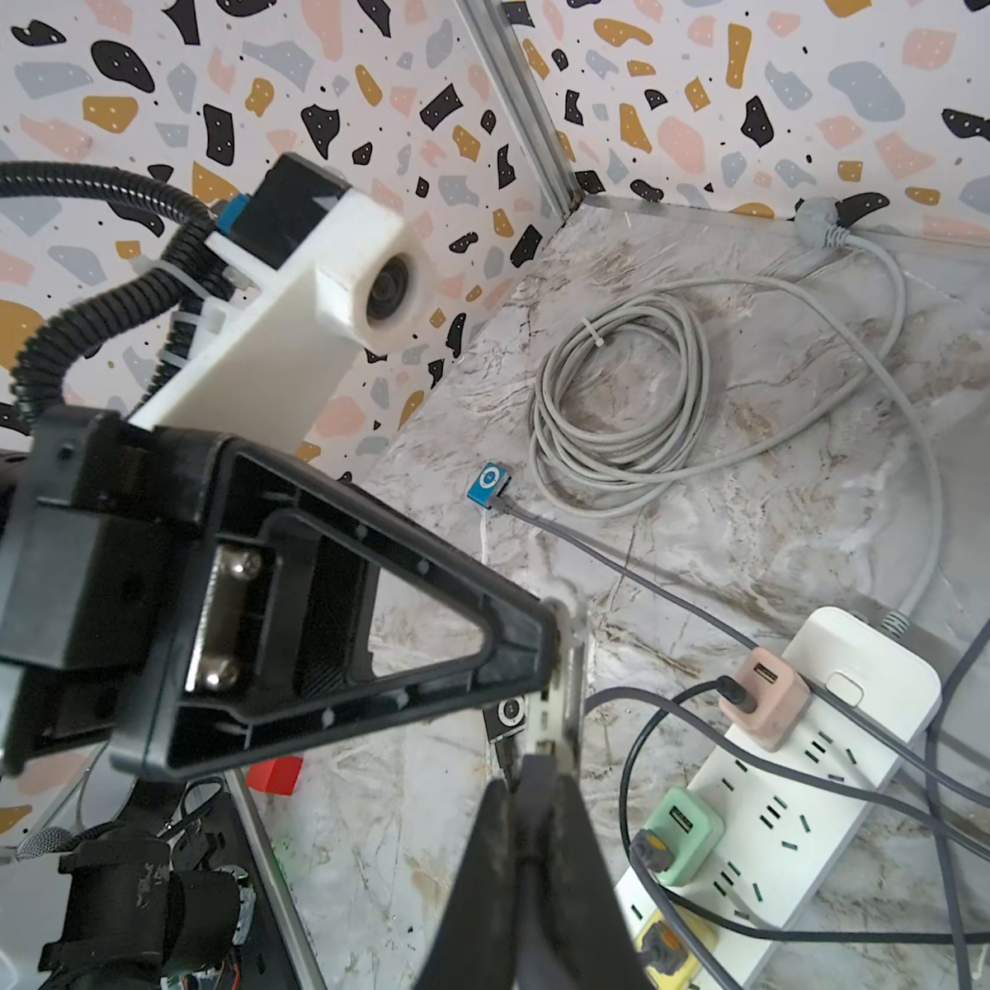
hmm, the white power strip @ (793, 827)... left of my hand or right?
right
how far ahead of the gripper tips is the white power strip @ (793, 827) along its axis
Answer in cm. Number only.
13.0
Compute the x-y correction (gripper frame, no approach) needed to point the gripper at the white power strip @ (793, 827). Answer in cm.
right: 13.9 / down: 19.5
